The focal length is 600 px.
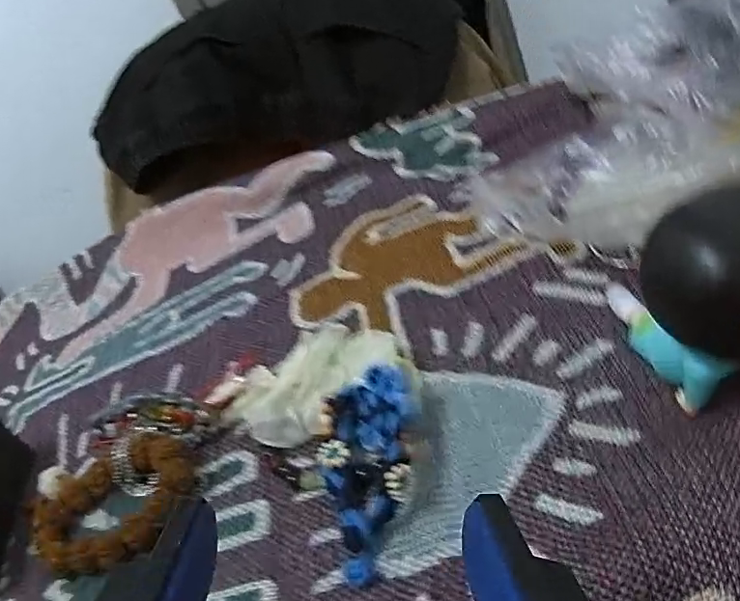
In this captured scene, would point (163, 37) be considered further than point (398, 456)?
Yes

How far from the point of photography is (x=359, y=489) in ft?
0.78

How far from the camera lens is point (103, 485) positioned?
0.29 meters

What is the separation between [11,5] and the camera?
4.365ft

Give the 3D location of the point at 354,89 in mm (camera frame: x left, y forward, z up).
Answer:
(15, 630, 234)

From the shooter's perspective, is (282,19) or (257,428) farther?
(282,19)

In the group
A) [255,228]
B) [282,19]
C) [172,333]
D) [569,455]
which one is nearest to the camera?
[569,455]

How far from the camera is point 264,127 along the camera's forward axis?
685mm

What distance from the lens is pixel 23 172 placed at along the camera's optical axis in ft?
5.26

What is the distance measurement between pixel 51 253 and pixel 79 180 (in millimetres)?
284

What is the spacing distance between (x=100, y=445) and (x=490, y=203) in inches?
10.42

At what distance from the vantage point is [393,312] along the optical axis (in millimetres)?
332

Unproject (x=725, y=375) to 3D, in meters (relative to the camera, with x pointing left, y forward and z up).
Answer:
(-0.137, 0.198, -0.026)

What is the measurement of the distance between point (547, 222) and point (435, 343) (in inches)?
3.29

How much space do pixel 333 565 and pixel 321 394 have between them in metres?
0.09

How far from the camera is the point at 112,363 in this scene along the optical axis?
400 millimetres

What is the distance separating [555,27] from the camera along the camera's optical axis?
136.9cm

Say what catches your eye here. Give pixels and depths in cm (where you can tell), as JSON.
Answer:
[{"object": "blue bead strand", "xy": [369, 457]}, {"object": "blue-clad figurine", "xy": [713, 303], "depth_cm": 17.4}]
